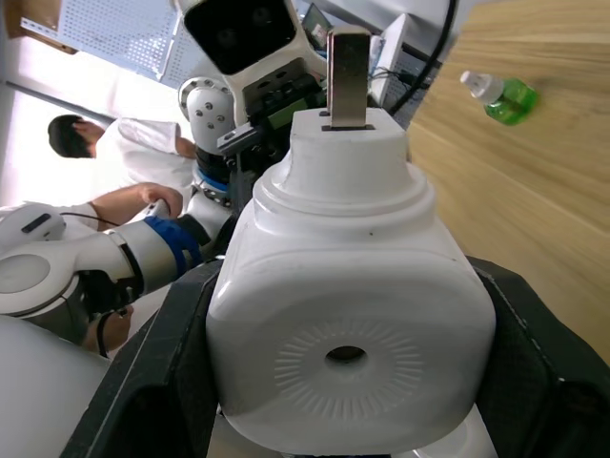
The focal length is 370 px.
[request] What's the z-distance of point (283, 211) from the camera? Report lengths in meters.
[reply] 0.071 m
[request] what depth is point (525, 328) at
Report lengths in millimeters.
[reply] 63 mm
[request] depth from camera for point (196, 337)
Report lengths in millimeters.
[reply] 68 mm
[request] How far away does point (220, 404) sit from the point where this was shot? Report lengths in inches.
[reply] 3.1 in
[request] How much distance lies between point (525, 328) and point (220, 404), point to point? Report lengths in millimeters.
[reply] 61 mm
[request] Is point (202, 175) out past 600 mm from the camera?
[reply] no
